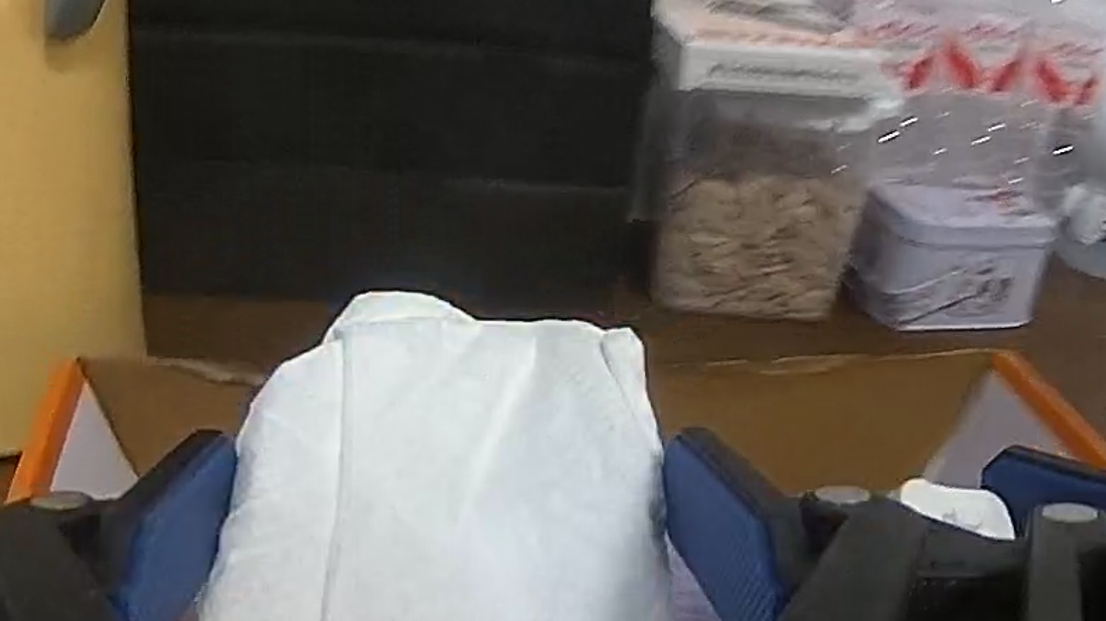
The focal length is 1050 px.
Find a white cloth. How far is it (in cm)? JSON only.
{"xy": [441, 543], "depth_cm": 12.8}
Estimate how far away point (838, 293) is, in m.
0.54
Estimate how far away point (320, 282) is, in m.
0.50
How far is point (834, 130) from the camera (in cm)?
46.8
